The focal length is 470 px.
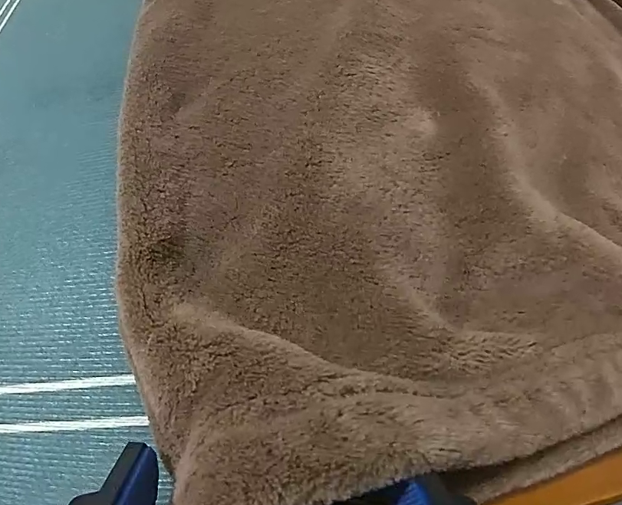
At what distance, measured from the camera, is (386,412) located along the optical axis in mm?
105

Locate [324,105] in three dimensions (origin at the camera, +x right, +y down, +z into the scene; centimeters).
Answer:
(0.6, -6.0, 18.4)

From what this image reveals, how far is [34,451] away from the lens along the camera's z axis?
129 mm

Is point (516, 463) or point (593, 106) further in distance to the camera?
point (593, 106)

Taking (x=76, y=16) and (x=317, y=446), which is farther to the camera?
(x=76, y=16)

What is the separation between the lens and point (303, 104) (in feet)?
0.607

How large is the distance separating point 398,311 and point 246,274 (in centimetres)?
4.8

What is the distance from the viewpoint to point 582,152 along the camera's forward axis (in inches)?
7.15

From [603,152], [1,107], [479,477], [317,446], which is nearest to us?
[317,446]

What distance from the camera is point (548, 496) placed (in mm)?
129

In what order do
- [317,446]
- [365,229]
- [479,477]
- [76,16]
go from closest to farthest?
[317,446] < [479,477] < [365,229] < [76,16]

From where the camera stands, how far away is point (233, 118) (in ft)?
0.602

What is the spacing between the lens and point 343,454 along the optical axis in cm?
9.3

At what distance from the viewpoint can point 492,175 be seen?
0.167 meters

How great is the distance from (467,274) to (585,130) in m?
0.111

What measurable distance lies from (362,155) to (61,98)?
0.164 metres

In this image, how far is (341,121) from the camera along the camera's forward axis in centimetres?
18.0

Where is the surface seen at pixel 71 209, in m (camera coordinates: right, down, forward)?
(-0.099, -0.021, 0.179)

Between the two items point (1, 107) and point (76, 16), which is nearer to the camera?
point (1, 107)

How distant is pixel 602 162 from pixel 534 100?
0.142 ft

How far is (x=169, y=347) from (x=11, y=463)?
0.262 feet

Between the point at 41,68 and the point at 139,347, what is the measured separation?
0.215 meters

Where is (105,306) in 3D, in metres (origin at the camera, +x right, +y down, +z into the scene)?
(-0.073, 0.018, 0.157)
